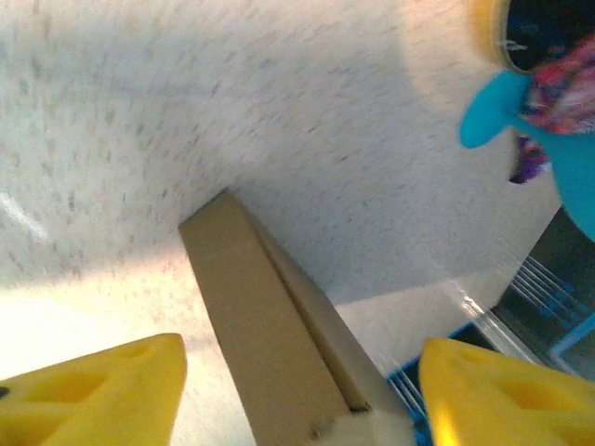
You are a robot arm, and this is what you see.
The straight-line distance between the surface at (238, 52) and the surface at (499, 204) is 40.6 centimeters.
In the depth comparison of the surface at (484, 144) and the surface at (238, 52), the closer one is the surface at (238, 52).
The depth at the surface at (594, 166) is 22.6 centimeters.
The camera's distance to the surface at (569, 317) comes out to 68.6 centimeters.
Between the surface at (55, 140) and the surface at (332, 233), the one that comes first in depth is the surface at (55, 140).
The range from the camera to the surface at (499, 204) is 45.3 centimeters.
